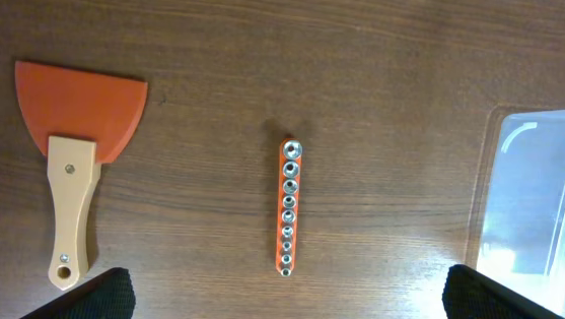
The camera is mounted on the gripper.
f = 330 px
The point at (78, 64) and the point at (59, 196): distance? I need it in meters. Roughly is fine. Close to 0.11 meters.
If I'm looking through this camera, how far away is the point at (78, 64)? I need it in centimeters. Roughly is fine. Approximately 27 centimeters.
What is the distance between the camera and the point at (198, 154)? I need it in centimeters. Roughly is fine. Estimated at 28 centimeters.
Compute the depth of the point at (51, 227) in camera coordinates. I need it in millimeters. Estimated at 284 millimeters.
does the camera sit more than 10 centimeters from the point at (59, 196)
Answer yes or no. yes
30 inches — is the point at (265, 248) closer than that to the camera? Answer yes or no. yes
